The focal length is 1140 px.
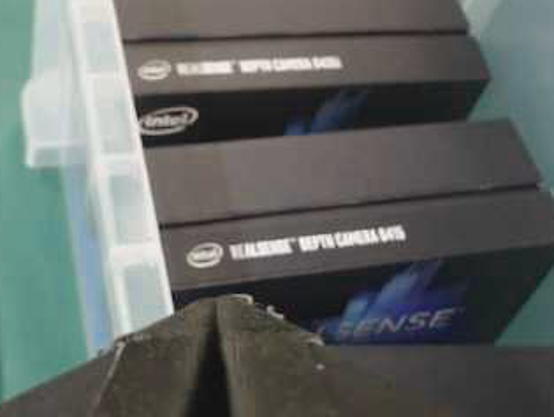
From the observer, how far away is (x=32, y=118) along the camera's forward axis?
1.621 feet

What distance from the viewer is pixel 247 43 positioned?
41.3 cm

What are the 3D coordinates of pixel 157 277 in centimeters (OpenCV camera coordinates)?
(-3.0, 1.7, 28.9)

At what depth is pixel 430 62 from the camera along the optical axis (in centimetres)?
42.9

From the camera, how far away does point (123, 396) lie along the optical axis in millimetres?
100

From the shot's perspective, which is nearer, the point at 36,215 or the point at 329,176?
the point at 329,176

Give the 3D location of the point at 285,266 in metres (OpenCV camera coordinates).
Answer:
(0.003, 0.018, 0.355)

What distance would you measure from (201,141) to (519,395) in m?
0.15

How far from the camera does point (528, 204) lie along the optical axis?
15.50 inches

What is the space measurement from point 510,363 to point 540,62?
12.6 centimetres

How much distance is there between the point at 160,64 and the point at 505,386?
0.521 feet

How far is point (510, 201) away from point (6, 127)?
0.24 meters

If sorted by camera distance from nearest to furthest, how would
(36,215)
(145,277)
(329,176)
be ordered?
1. (145,277)
2. (329,176)
3. (36,215)

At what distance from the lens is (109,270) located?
293mm

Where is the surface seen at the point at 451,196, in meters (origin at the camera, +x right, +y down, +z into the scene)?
(0.059, -0.004, 0.390)

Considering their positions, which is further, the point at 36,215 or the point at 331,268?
the point at 36,215

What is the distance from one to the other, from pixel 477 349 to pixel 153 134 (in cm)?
13.6

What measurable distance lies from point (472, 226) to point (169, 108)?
0.11 m

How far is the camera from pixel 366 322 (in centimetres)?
39.8

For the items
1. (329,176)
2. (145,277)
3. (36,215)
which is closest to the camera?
(145,277)

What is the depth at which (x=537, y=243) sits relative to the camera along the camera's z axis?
384 millimetres

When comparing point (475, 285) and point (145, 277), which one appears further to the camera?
point (475, 285)

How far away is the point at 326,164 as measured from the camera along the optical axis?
0.39 metres
